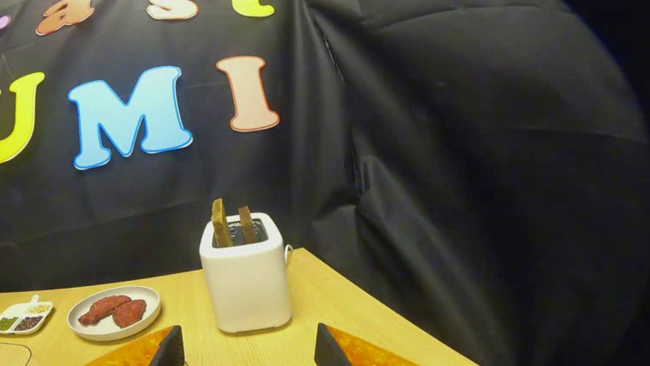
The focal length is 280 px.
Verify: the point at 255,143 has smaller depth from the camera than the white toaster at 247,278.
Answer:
no
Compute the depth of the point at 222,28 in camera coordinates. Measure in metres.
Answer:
Estimated at 0.770m.
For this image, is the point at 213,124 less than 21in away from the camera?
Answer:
no
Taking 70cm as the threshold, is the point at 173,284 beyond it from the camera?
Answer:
no
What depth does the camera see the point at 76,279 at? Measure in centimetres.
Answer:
Its depth is about 46.9cm.
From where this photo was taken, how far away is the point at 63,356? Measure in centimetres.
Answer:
The depth is 18.9cm.
